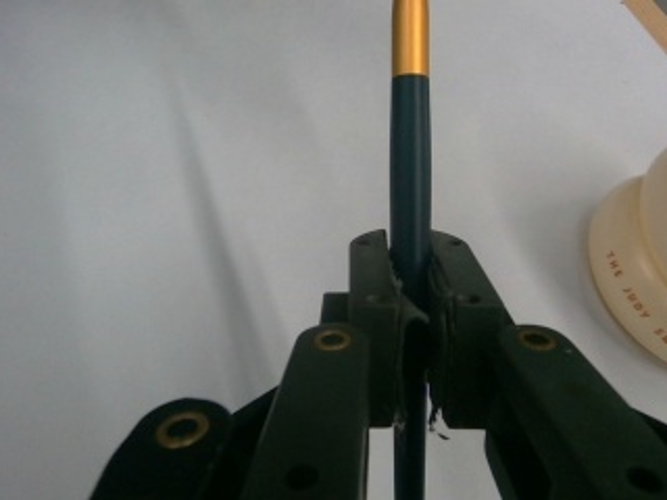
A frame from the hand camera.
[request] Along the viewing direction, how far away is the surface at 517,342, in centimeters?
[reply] 7 centimeters
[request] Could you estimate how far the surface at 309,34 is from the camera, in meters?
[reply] 0.25 meters
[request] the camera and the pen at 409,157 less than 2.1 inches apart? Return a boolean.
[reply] false
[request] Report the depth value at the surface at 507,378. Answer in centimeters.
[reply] 7 centimeters
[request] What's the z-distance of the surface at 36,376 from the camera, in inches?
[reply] 6 inches
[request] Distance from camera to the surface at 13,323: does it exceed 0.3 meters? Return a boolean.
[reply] false
